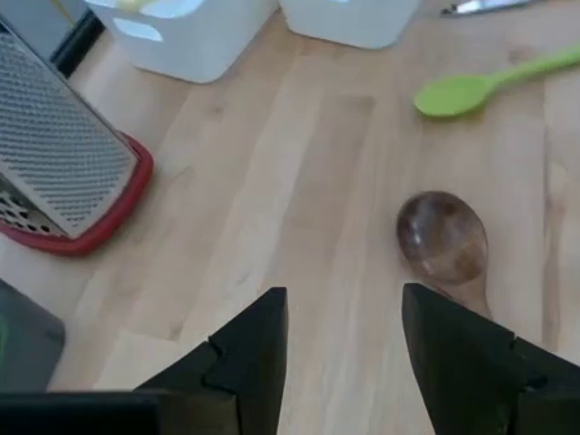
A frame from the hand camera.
Given the point at 105,213 and the point at 92,387, return the one farther from the camera. Answer in a sentence. Of the point at 105,213 and the point at 92,387, the one farther from the camera is the point at 105,213.
From where this photo was taken, how far away is the point at 325,399? Answer in a sentence. The point at 325,399 sits 25.8cm from the camera.
Which is at less depth: the point at 422,66 or the point at 100,55? Answer in a sentence. Between the point at 422,66 and the point at 100,55, the one closer to the camera is the point at 422,66.
